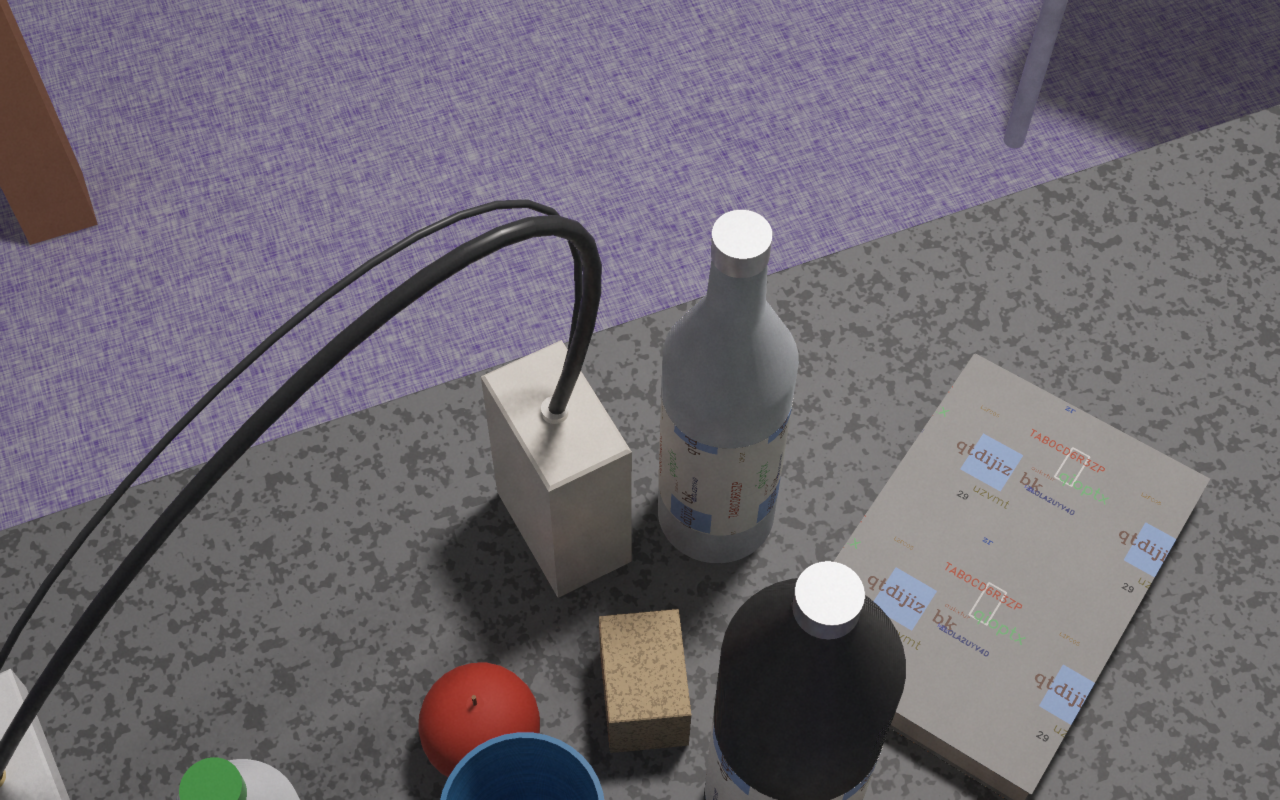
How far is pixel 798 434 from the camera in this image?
44.96 inches

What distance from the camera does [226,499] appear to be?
1115mm

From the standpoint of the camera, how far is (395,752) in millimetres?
1028

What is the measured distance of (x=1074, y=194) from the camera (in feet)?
4.089

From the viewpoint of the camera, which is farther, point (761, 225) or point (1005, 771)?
point (1005, 771)

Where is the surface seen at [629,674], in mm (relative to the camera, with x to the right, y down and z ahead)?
(-6, 160, 998)

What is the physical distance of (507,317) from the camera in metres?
2.156

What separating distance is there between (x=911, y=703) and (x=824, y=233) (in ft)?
4.186

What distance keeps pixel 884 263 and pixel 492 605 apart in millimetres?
375

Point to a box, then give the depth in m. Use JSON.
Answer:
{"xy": [644, 681], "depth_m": 0.996}

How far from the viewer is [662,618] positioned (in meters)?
1.016

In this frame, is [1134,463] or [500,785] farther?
[1134,463]

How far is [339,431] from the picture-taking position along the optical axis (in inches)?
44.94

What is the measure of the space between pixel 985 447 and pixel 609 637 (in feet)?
0.923

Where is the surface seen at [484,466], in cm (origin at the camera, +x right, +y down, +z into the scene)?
(-10.2, 4.4, 112.8)

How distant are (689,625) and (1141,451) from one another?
1.028 feet

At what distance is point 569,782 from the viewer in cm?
94.5
